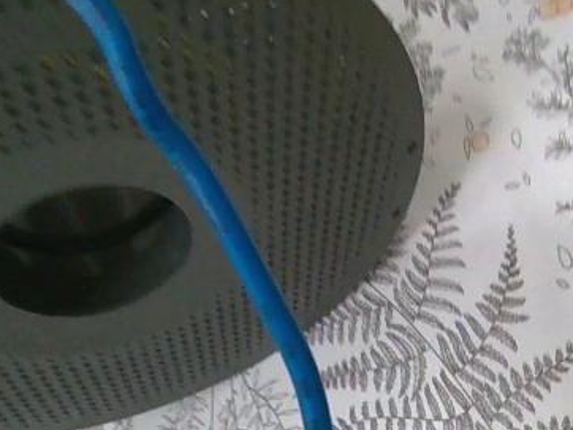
The surface at (529, 234) and the surface at (192, 380): which is further from the camera? Answer: The surface at (192, 380).
Find how much deeper the surface at (372, 307) is than the surface at (299, 18) in this image. Round it. Answer: 10 centimeters.
Find the distance between the surface at (372, 307) and the surface at (529, 234). Round it. Answer: 6 centimeters.
In this picture, how far from the camera is the surface at (553, 48)? Round it. Answer: 24 centimeters.
Estimate how far from the lens the surface at (486, 293) is. Round it. Answer: 21 centimeters.
I'd like the distance from the camera to the surface at (353, 348). Round it. Answer: 23 centimeters.
How long would a straight line from the surface at (353, 348) to the surface at (486, 293) be? Round it. Answer: 5 centimeters.
